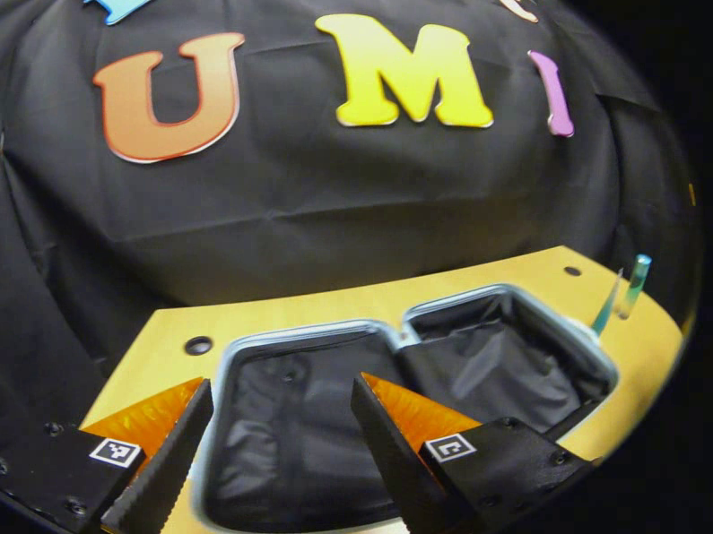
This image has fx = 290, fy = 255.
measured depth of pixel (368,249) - 0.539 m.
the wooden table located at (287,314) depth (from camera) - 0.472 m.
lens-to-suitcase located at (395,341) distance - 0.321 m.
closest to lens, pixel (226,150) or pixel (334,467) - Pixel (334,467).
